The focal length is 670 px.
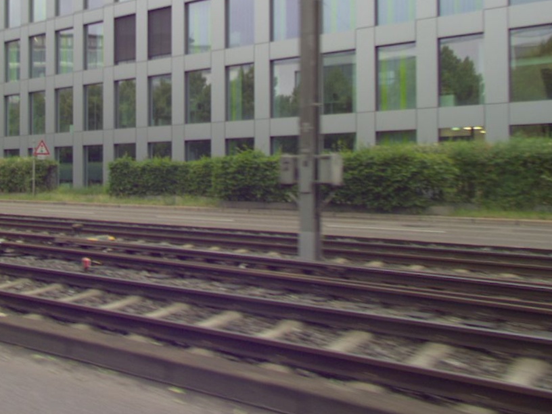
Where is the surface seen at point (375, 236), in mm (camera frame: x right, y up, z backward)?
(2165, -627, -16349)

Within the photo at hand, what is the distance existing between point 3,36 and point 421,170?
31754 mm

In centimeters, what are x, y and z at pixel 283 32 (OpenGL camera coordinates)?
(33, 795, -3202)

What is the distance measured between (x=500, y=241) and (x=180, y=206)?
44.2 ft

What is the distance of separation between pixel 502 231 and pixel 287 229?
5009 mm

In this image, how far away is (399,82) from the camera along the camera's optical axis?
2947 cm

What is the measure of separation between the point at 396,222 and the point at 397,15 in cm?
1165

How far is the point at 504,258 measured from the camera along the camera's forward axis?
12.4 metres

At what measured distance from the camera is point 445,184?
20.8 metres

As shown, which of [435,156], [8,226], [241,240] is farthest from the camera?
[435,156]

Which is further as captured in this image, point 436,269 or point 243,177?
point 243,177

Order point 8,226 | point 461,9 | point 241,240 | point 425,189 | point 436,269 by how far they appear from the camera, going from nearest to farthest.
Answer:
point 436,269, point 241,240, point 8,226, point 425,189, point 461,9

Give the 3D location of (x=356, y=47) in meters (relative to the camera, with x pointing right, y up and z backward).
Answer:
(3.33, 6.62, -29.78)

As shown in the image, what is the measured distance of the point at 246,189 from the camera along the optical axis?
23.9 m

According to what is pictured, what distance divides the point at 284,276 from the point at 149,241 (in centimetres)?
481

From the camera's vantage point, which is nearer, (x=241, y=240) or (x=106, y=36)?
(x=241, y=240)

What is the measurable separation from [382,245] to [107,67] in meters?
26.9

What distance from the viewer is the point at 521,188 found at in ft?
68.6

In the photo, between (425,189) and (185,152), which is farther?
(185,152)

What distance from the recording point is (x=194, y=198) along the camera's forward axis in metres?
27.2

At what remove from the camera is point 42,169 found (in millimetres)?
31820

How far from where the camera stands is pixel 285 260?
413 inches

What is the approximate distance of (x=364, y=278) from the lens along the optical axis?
963cm
